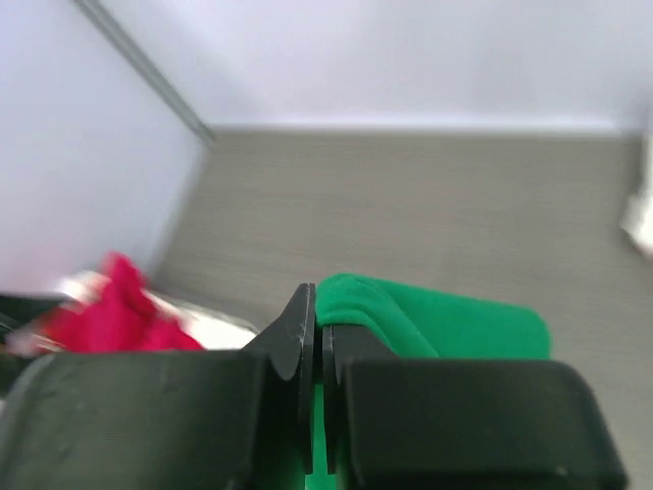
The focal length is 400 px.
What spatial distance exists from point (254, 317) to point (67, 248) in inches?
14.24

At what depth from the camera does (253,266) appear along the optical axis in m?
0.74

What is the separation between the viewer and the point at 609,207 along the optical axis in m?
0.58

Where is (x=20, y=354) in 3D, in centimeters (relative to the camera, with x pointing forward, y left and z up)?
(41.9, 32.6, -11.7)

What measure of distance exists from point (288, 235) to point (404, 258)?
8.78 inches

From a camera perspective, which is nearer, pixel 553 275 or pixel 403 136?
pixel 553 275

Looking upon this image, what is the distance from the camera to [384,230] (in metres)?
0.68

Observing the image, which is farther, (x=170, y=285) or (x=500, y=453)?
(x=170, y=285)

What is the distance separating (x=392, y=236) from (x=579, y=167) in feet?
1.01

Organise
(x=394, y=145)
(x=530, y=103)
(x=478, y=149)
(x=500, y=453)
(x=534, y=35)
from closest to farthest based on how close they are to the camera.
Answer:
(x=500, y=453), (x=534, y=35), (x=530, y=103), (x=478, y=149), (x=394, y=145)

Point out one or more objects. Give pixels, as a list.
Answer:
- green t-shirt (434,326)

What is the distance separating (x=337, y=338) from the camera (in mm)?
91

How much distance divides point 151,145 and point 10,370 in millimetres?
551

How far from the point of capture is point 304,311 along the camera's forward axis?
110 mm

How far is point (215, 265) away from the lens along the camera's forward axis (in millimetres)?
767

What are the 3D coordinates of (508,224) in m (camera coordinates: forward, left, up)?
(0.616, -0.279, 0.032)

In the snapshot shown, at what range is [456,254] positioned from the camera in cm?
62.3

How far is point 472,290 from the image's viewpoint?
59.2cm
